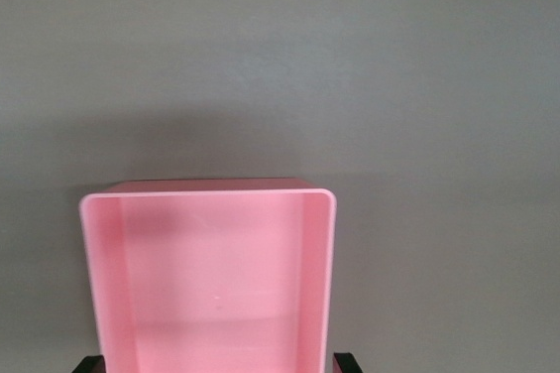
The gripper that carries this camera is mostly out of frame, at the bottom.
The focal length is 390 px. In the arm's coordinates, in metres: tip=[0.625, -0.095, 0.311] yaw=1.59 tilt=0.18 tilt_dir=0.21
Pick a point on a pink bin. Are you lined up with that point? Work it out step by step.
Pink bin: at (210, 269)
Where the gripper would land: (224, 196)
Error right in the picture ≈ -0.020 m
Error up in the picture ≈ -0.095 m
Picture right, in the arm's axes = (cos(yaw), sin(yaw)) = (cos(1.59), sin(1.59)) = (-0.019, 1.000)
Picture up, in the arm's axes = (-sin(yaw), cos(yaw)) = (-1.000, -0.019)
Move = error right · picture right + error up · picture up = -0.020 · (-0.019, 1.000) + (-0.095) · (-1.000, -0.019) = (0.095, -0.018) m
New position = tip + move = (0.625, -0.095) + (0.095, -0.018) = (0.720, -0.113) m
Length of the move = √(0.095² + (-0.018)²) = 0.097 m
Lined up (within 0.02 m)? 0.097 ≥ 0.02, so no
